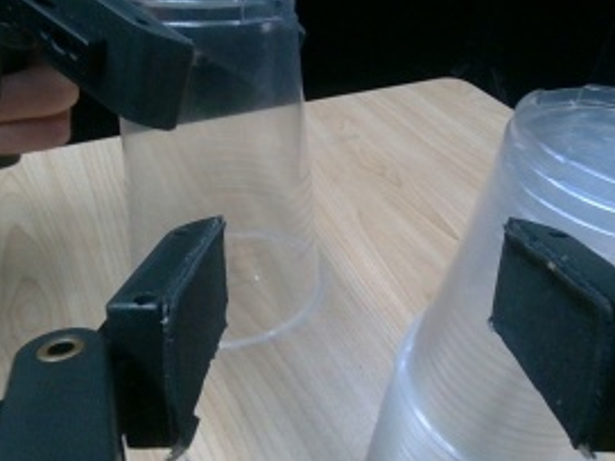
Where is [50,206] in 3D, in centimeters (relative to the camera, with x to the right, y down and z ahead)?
(-18.8, -1.7, 36.0)

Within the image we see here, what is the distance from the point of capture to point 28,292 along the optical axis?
0.298m

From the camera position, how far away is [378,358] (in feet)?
0.907

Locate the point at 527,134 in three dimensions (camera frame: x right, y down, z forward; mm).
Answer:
(48, -21, 106)

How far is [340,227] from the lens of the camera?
0.361 meters

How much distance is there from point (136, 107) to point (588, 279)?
99mm

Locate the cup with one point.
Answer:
(220,166)

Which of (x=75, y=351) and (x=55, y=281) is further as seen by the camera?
(x=55, y=281)

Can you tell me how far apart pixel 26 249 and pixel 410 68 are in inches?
44.72

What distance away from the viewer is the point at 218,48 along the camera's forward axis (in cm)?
12.9

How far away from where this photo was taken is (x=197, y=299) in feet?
0.266

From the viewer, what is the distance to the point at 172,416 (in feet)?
0.237

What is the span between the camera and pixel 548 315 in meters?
0.079

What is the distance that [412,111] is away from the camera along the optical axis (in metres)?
0.508

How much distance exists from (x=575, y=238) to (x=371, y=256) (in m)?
0.248

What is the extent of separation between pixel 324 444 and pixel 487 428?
0.393 ft

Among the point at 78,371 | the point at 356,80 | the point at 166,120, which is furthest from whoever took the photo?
the point at 356,80

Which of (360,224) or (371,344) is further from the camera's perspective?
(360,224)
